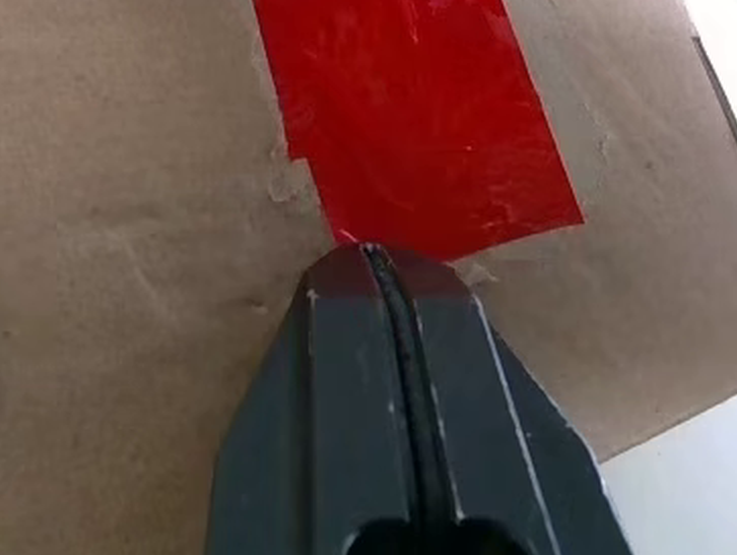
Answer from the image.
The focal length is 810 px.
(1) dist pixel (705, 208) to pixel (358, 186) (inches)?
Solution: 2.6 inches
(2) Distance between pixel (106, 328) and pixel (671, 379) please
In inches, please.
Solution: 3.3 inches
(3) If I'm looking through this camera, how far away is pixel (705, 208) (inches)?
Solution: 5.5 inches
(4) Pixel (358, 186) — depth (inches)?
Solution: 4.3 inches
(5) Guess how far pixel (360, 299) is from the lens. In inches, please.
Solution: 3.1 inches
